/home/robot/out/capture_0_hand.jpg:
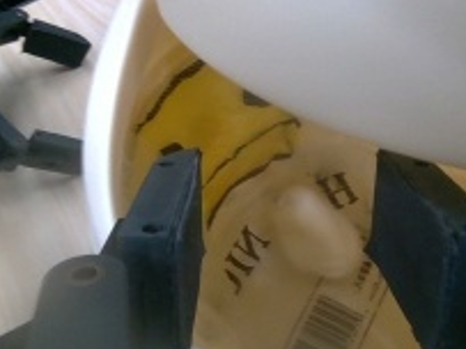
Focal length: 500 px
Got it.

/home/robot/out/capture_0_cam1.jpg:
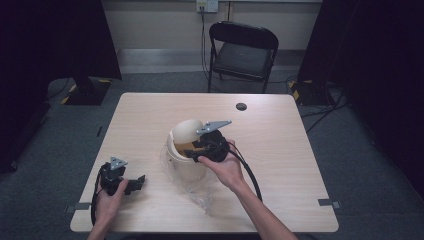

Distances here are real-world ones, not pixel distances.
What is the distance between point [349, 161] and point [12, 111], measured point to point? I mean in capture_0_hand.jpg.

~24 cm

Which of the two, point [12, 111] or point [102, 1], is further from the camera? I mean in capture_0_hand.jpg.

Point [102, 1]

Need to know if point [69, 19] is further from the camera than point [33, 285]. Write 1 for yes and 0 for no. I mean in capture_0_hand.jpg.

1

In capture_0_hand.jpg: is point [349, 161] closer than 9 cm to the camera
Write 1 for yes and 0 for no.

0

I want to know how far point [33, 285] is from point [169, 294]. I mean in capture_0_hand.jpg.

~22 cm

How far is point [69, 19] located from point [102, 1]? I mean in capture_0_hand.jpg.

~3 cm

